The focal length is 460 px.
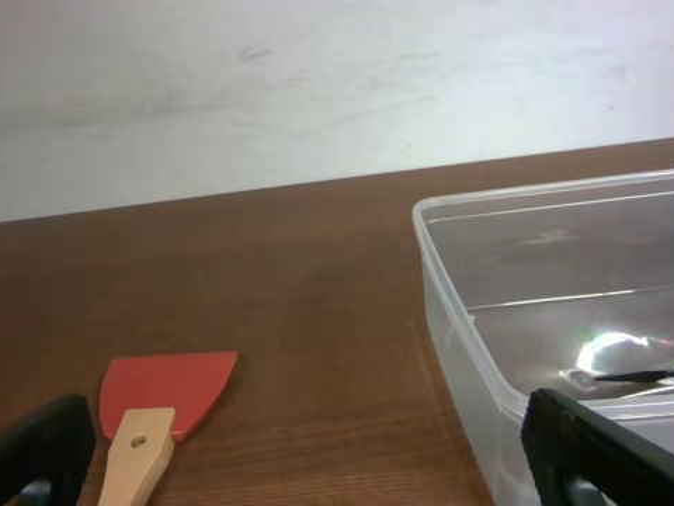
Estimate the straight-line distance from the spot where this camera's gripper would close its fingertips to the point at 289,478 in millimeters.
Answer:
193

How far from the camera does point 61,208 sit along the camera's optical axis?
0.603 metres

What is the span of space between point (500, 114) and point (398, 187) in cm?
16.5

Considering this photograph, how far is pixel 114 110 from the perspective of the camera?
54.9cm

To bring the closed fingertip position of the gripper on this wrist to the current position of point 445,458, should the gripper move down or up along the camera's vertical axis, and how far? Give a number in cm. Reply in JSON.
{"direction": "down", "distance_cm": 8.5}

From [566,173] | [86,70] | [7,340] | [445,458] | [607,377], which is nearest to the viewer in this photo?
[445,458]

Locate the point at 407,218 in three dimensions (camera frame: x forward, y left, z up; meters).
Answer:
(0.511, -0.078, 0.038)

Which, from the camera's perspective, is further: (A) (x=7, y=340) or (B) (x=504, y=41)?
(B) (x=504, y=41)

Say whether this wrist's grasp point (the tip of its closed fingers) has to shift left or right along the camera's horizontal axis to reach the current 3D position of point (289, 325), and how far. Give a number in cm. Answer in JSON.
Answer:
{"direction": "left", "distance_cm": 3.3}

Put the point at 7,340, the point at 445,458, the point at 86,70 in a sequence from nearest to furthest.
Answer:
the point at 445,458 → the point at 7,340 → the point at 86,70

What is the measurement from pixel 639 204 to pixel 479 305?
132mm

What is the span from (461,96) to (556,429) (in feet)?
1.833

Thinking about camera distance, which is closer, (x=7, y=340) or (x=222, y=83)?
(x=7, y=340)

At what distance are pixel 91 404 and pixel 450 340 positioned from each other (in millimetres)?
255

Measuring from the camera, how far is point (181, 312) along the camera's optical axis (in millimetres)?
401

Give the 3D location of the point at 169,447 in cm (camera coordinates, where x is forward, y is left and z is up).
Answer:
(27.1, 10.2, -11.9)

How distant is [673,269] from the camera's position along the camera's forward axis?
36.4 centimetres

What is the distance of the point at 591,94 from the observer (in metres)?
0.597

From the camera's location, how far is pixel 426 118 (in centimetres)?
59.2

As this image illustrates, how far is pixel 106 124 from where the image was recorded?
0.556 metres

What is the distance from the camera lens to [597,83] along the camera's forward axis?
589 mm

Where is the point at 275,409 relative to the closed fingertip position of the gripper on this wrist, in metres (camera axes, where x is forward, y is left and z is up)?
(0.209, 0.035, -0.071)

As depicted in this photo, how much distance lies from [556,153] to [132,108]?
0.554m

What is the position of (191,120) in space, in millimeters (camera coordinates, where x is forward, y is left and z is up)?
(563, 183, 167)

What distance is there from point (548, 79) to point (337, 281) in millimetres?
392

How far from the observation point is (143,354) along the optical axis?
359mm
